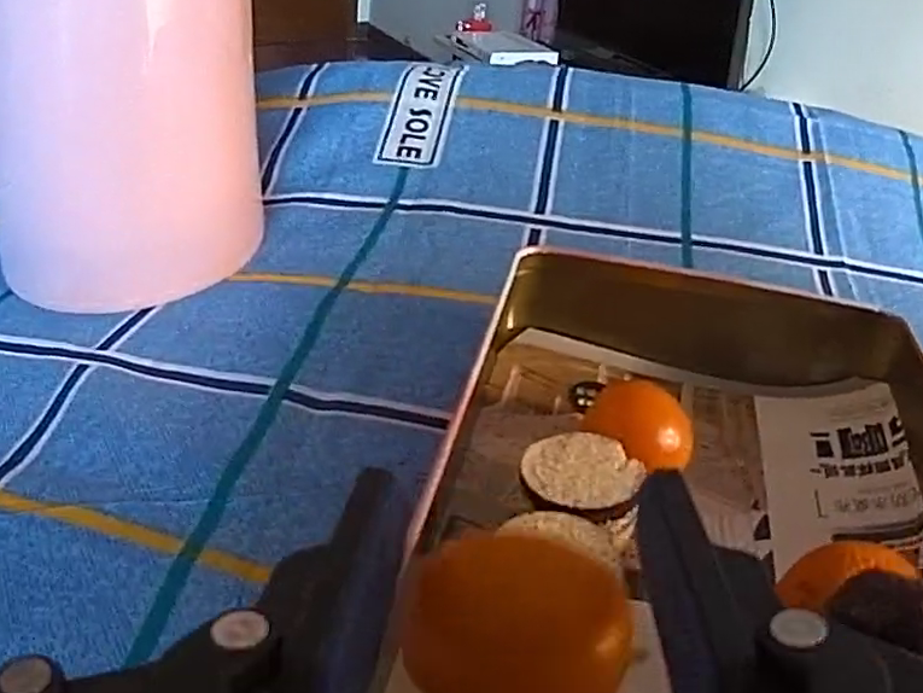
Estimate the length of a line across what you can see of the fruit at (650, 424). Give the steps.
Actual size ~ 3.3 cm
Endpoints: (598, 394), (691, 449)
Size in the image = sqrt((691 - 598)**2 + (449 - 394)**2) = 108 px
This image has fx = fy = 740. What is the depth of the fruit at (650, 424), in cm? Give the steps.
Depth = focal length * actual size / size in the image = 740 * 3.3 / 108 = 22.6 cm
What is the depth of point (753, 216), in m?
0.393
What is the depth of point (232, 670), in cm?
6.9
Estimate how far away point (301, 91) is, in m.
0.428
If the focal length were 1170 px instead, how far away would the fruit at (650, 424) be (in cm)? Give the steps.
Depth = focal length * actual size / size in the image = 1170 * 3.3 / 108 = 35.8 cm
